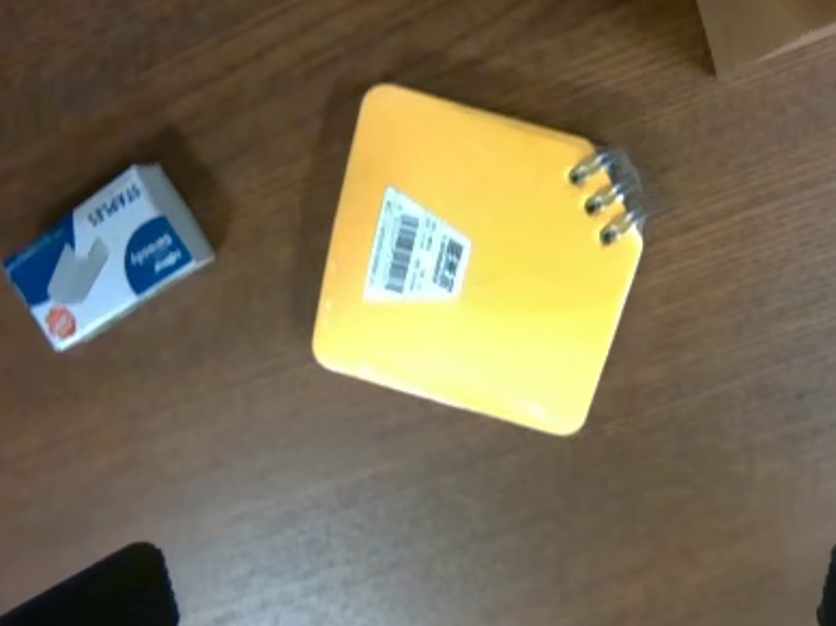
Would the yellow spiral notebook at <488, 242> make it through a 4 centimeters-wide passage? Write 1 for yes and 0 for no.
0

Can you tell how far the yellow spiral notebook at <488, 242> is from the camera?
18.3 centimeters.

